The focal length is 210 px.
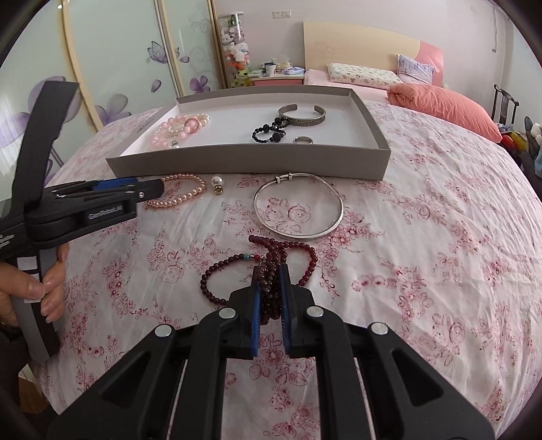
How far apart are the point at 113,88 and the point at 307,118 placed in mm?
1156

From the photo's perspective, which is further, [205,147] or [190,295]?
[205,147]

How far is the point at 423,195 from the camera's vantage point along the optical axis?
0.531 ft

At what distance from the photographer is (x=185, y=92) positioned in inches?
52.76

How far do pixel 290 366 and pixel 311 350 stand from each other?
0.049 meters

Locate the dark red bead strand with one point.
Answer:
[261,271]

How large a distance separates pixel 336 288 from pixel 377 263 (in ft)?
0.113

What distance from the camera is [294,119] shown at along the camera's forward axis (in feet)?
0.811

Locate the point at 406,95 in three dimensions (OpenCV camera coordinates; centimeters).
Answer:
(75.3, -69.2, 82.3)

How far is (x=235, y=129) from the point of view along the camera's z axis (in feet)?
0.863

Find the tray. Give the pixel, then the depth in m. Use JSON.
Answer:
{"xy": [251, 162], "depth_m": 0.184}

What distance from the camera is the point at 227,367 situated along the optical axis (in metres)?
0.094

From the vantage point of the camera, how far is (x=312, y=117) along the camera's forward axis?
0.267 metres

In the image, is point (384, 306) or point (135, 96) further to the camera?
point (135, 96)

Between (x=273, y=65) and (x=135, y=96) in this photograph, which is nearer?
(x=135, y=96)

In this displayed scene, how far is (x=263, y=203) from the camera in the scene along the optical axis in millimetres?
171

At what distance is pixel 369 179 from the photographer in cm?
17.5

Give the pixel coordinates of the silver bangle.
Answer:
[298,212]

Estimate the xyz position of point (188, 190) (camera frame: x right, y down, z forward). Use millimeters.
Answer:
(-80, -29, 192)

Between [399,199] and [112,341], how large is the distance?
263 millimetres
